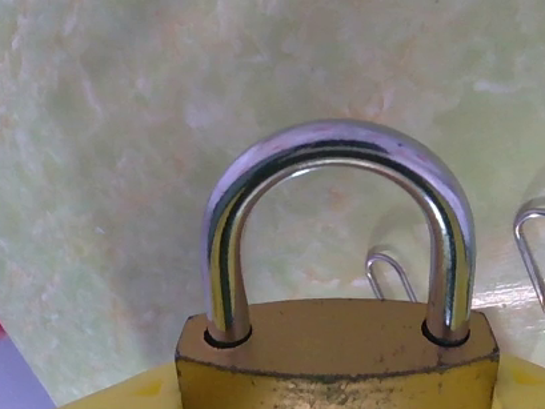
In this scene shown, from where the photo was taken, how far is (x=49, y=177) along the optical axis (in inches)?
18.47

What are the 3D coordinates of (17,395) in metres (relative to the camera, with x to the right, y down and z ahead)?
(-0.349, 0.262, 0.762)

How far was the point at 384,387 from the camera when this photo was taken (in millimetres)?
71

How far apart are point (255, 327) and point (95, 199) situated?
1.266 feet

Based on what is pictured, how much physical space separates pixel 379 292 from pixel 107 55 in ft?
0.787

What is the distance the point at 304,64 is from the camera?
0.277 metres

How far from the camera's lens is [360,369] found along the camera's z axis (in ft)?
0.235

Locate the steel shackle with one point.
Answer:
(337,148)

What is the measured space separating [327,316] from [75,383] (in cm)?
62.2

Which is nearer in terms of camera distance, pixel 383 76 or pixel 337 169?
pixel 383 76

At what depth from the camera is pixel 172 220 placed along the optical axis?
398 millimetres

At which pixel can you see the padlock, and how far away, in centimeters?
(335, 401), 7.2 centimeters

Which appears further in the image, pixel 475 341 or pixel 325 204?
pixel 325 204

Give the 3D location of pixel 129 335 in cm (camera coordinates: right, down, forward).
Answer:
(-13.3, 12.3, 50.9)

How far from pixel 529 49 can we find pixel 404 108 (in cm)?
6.5

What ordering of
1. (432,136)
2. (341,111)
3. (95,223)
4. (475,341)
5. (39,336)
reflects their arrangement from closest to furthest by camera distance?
1. (475,341)
2. (432,136)
3. (341,111)
4. (95,223)
5. (39,336)

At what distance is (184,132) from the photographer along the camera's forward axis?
351mm

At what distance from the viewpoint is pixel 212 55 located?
309mm

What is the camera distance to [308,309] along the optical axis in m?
0.088
